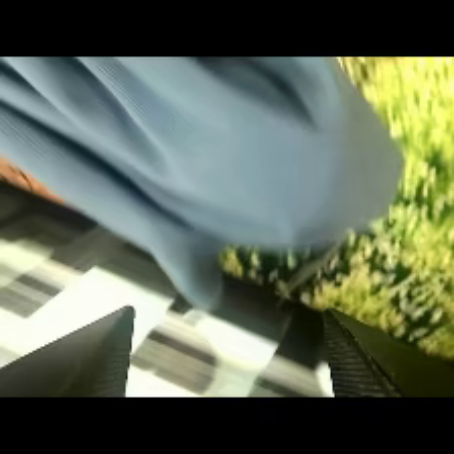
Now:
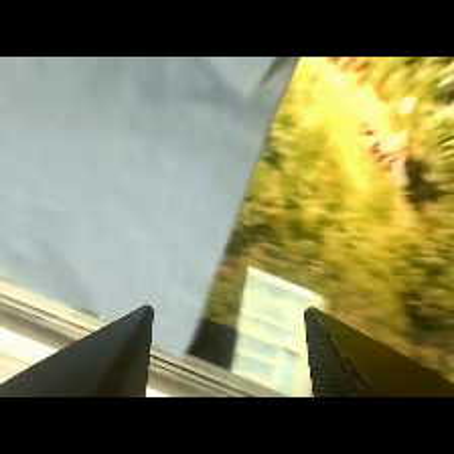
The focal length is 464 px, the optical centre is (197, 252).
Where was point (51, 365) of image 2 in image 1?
on the gripper
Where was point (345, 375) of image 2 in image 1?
on the gripper
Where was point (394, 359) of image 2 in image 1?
on the gripper
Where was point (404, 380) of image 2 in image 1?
on the gripper
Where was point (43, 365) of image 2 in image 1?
on the gripper
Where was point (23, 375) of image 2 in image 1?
on the gripper
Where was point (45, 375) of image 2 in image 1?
on the gripper
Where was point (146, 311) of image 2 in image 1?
on the gripper
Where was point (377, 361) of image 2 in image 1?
on the gripper
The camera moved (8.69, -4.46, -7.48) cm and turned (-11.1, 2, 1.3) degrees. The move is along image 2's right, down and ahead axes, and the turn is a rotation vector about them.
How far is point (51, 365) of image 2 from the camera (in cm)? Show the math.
Same point in image 1: it moves with the camera, so can't triangulate
Estimated depth ≈ 11.6 cm
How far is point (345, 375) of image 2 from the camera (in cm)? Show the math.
Same point in image 1: it moves with the camera, so can't triangulate
Estimated depth ≈ 13.6 cm
